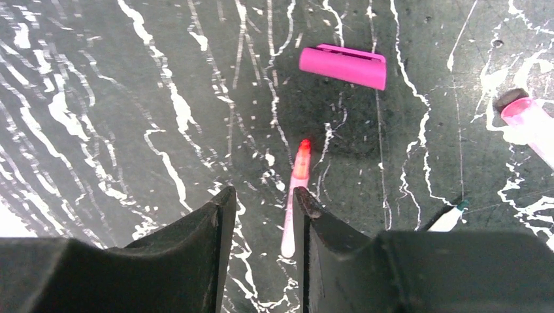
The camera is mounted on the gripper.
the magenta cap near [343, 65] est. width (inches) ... 0.6
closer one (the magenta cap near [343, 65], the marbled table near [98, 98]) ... magenta cap
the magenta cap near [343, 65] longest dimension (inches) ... 1.6
